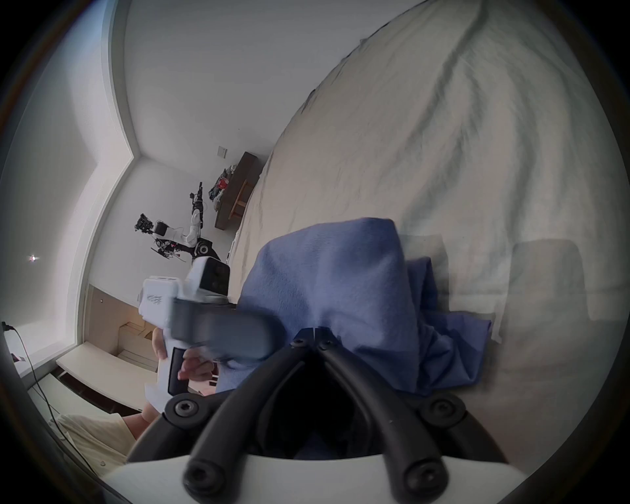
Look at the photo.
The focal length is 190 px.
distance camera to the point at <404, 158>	0.140 meters
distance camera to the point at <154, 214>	1.799 meters
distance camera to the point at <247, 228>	0.807 meters
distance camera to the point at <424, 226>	0.109 meters
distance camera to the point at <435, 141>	0.113 meters
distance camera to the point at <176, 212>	1.957 meters
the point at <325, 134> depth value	0.357 meters
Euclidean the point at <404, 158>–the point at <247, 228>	0.772 meters
